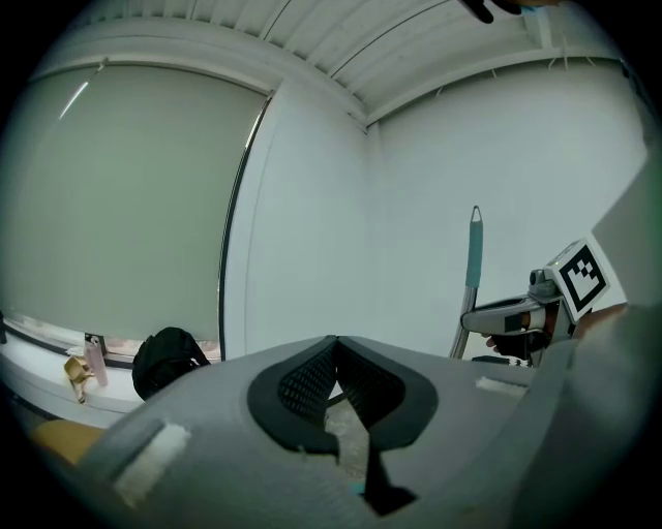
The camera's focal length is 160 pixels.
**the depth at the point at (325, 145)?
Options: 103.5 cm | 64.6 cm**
103.5 cm

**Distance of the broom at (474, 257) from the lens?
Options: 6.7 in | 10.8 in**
6.7 in

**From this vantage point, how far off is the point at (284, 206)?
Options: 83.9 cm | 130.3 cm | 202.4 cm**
83.9 cm

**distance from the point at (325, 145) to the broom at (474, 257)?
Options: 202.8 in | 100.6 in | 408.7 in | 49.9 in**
49.9 in

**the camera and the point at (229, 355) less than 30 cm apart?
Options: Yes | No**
No

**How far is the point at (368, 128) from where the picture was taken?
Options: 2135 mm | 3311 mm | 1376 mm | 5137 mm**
1376 mm

